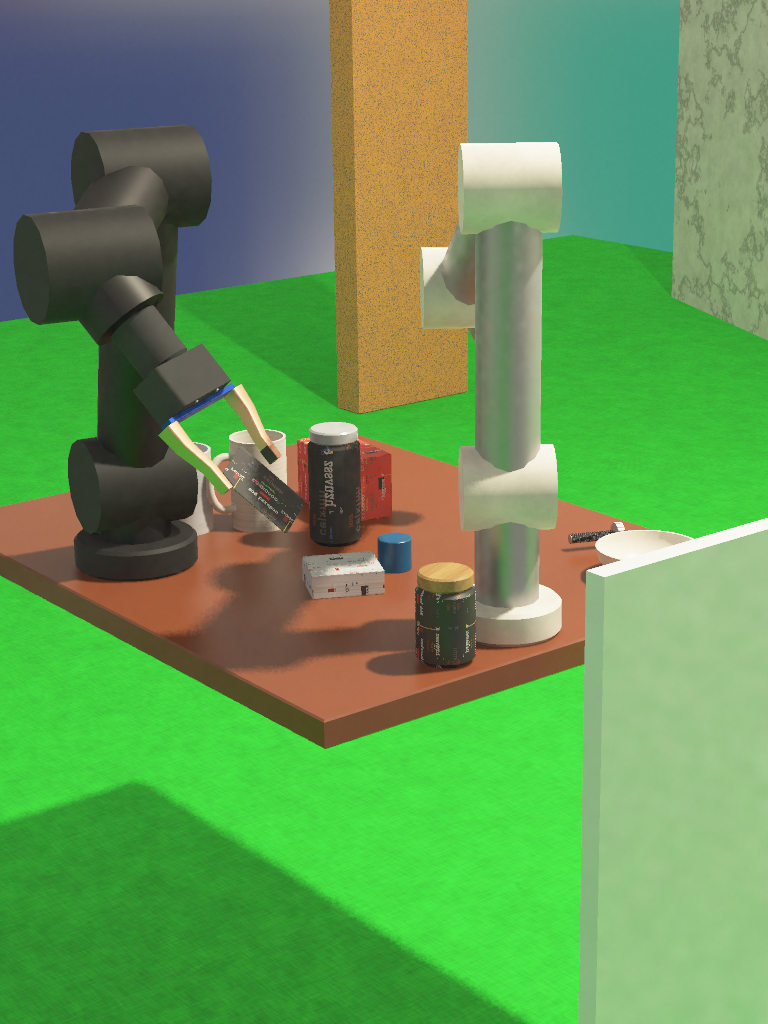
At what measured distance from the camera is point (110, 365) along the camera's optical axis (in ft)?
7.046

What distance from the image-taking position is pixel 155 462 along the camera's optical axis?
2.206m

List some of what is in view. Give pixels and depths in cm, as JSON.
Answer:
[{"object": "cylinder", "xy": [395, 552], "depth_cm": 222.0}, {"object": "card", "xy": [264, 489], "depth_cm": 194.2}]

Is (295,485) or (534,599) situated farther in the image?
(295,485)

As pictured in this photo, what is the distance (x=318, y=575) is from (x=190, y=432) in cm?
318.8

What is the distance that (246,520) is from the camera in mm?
2378

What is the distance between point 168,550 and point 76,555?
0.112 m

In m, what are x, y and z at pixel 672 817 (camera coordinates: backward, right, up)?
(-1.583, 0.232, -0.245)

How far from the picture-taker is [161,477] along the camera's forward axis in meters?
2.209

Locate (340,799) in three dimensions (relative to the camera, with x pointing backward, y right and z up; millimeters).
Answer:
(-3117, -69, -455)

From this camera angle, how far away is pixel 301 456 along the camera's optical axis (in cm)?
248.0

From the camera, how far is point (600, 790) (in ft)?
4.990

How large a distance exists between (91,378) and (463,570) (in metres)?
4.096

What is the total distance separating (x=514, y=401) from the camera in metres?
1.949

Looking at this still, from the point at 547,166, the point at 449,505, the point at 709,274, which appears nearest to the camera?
the point at 547,166

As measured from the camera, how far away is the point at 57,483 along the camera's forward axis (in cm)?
483.8

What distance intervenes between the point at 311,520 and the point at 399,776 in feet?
3.188

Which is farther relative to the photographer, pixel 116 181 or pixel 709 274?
pixel 709 274
